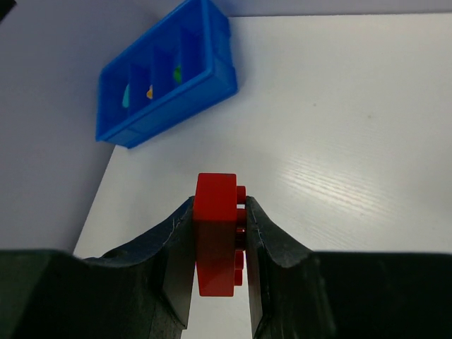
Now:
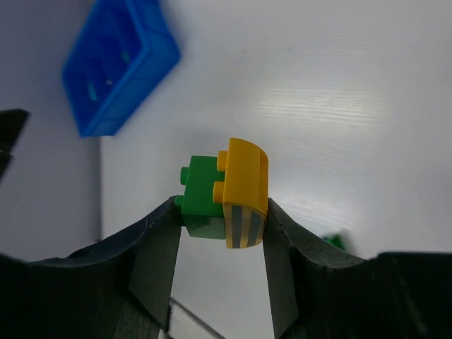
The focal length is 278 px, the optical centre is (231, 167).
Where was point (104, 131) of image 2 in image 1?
[124, 140]
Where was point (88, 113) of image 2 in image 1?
[114, 118]
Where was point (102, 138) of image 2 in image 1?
[116, 147]
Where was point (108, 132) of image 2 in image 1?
[127, 143]
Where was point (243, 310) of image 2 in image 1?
out of view
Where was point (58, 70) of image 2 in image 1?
[100, 68]
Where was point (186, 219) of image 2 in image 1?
on the gripper
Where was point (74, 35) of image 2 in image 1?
[129, 41]
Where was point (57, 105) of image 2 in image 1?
[85, 100]
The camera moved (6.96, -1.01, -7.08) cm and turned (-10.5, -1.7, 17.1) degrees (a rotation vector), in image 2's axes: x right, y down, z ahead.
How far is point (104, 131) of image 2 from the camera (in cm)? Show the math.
In image 1: (124, 140)
Lens distortion: small
Without the rotation = (124, 140) rotated by (10.5, 1.7, -17.1) degrees = (120, 121)
Disparity in x = 120 - 104 = 16 px
Pixels from centre = 120 - 231 = -111 px
Depth = (focal length * move right - pixels from centre * move ahead) / disparity = (278 * 6.96 - (-111) * (-7.08)) / 16 = (1934.88 - 785.88) / 16 = 1149 / 16 = 71.8 cm
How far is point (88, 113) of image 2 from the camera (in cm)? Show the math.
In image 1: (114, 118)
Lens distortion: small
Without the rotation = (114, 118) rotated by (10.5, 1.7, -17.1) degrees = (102, 102)
Disparity in x = 102 - 88 = 14 px
Pixels from centre = 102 - 231 = -129 px
Depth = (focal length * move right - pixels from centre * move ahead) / disparity = (278 * 6.96 - (-129) * (-7.08)) / 14 = (1934.88 - 913.32) / 14 = 1021.56 / 14 = 73.0 cm
